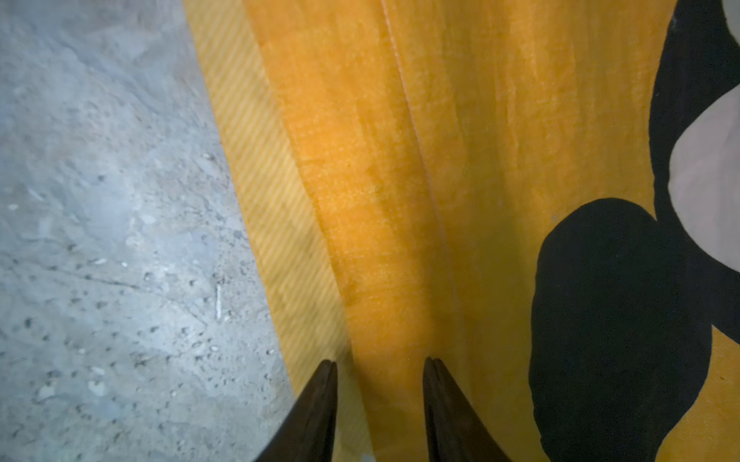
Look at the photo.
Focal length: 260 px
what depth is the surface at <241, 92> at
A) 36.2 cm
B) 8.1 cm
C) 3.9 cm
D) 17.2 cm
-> B) 8.1 cm
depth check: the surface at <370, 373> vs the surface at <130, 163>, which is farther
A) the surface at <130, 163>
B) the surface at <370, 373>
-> B) the surface at <370, 373>
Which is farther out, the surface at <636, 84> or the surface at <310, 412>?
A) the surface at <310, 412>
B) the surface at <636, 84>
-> B) the surface at <636, 84>
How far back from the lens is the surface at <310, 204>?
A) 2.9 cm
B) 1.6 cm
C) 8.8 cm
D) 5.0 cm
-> C) 8.8 cm
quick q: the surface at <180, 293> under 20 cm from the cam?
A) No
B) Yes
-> B) Yes
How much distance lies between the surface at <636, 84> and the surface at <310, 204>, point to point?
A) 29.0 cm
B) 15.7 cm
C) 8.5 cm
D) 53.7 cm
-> B) 15.7 cm
